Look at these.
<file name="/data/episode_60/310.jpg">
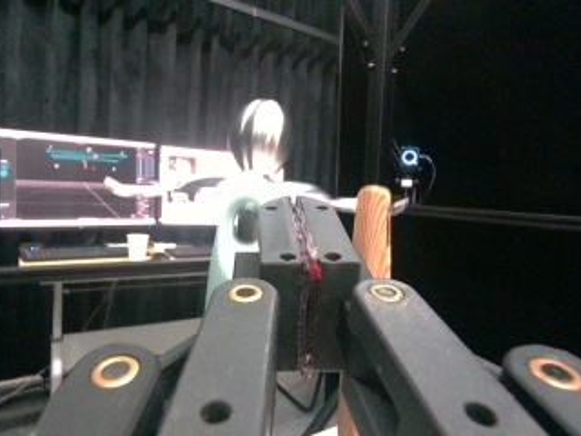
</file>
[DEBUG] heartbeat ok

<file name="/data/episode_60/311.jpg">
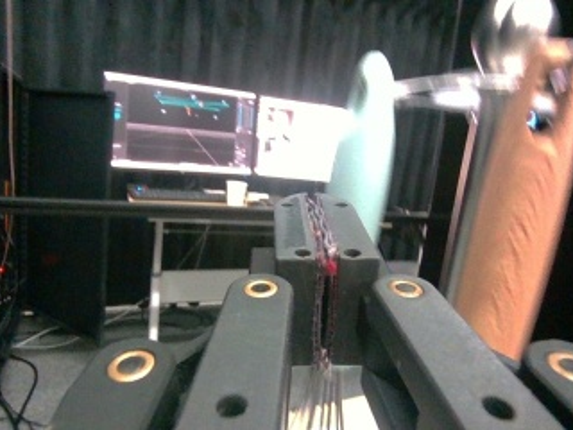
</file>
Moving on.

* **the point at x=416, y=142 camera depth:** 251 cm.
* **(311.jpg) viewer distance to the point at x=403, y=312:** 7 cm.
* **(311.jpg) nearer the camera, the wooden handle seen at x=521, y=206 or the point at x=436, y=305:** The point at x=436, y=305.
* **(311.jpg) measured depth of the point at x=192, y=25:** 187 cm.
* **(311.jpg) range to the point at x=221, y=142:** 160 cm.
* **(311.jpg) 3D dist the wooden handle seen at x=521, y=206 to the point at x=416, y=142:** 251 cm.
